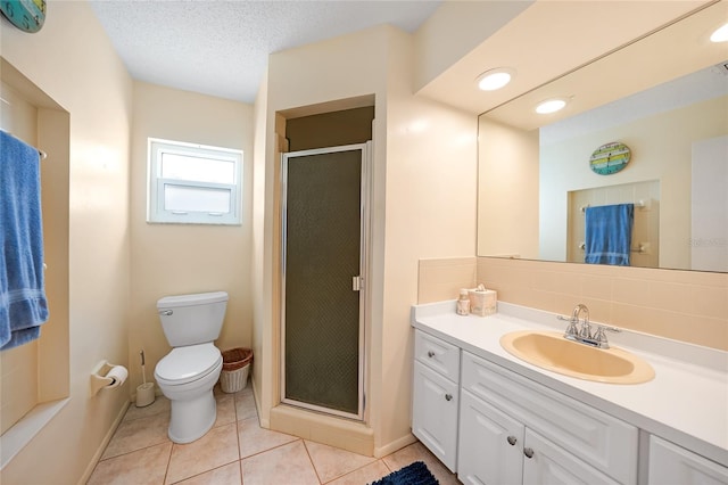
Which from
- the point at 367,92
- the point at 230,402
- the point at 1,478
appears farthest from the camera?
the point at 230,402

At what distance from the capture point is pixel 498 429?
3.54 feet

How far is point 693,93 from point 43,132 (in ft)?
9.19

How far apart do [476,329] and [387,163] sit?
3.30 ft

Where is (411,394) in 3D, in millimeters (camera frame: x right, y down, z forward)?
(286, 919, 1580)

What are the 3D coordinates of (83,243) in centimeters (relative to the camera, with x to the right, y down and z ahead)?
(-145, 0, 135)

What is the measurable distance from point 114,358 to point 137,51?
78.3 inches

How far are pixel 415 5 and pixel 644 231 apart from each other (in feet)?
5.05

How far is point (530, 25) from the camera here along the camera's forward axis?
1.02 meters

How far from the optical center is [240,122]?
89.9 inches

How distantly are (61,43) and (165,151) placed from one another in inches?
40.5

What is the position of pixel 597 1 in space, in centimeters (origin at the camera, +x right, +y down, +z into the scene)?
(82, -84, 92)

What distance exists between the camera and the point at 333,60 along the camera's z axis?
5.08 ft

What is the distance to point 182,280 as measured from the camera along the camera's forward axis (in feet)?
6.95

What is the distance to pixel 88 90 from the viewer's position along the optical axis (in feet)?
4.50

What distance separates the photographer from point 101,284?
5.04ft

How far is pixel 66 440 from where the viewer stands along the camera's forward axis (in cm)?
119

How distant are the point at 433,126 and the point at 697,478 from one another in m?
1.65

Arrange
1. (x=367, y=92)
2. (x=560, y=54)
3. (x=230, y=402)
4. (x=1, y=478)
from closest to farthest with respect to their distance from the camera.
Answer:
(x=1, y=478) → (x=560, y=54) → (x=367, y=92) → (x=230, y=402)

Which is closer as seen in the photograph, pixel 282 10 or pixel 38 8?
pixel 38 8

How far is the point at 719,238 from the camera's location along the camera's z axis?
3.21 ft

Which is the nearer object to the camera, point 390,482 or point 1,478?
point 1,478

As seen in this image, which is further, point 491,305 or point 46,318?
point 491,305
